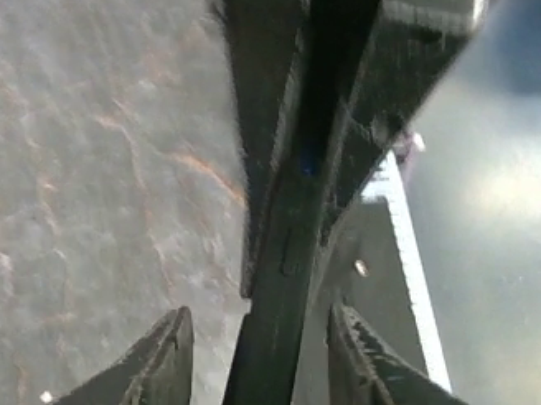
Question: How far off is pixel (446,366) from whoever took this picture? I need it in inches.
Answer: About 18.6in

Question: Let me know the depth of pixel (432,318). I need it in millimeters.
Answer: About 488mm

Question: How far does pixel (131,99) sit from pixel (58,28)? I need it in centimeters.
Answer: About 9.5cm

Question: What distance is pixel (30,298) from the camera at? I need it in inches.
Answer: About 17.3in

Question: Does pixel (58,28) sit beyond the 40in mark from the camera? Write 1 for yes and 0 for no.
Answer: 0

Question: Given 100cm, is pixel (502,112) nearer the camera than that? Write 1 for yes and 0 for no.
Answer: 1

